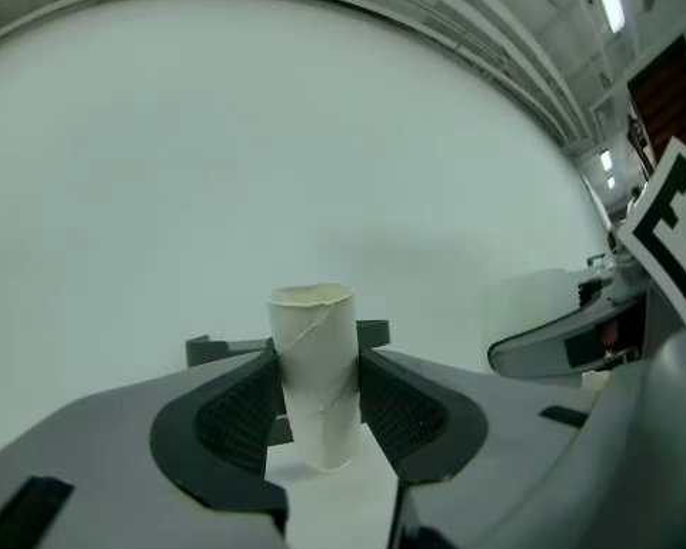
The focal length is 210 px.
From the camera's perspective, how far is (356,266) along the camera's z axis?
0.283 metres

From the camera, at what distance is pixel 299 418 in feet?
0.373

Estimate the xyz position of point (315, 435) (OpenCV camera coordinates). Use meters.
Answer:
(-0.014, 0.096, 0.114)

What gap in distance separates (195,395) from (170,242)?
22.5 centimetres

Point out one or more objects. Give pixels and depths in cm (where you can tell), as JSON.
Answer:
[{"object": "tube", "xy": [313, 376], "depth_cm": 10.6}, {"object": "holder", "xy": [209, 349]}]

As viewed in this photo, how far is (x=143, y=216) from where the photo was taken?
0.642 ft

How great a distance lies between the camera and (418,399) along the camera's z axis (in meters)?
0.075

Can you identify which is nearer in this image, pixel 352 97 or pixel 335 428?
pixel 335 428

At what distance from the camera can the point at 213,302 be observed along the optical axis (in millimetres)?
214

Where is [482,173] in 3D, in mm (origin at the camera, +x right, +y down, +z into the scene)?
(355, -241, 464)

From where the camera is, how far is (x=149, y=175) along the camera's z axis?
0.204 m

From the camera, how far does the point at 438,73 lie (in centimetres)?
62.0

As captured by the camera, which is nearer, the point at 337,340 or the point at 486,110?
the point at 337,340

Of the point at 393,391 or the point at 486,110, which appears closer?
the point at 393,391

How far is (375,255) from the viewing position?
0.972 ft

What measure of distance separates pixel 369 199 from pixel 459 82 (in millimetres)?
925

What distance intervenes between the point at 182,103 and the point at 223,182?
0.653 feet

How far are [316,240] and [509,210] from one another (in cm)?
52.1
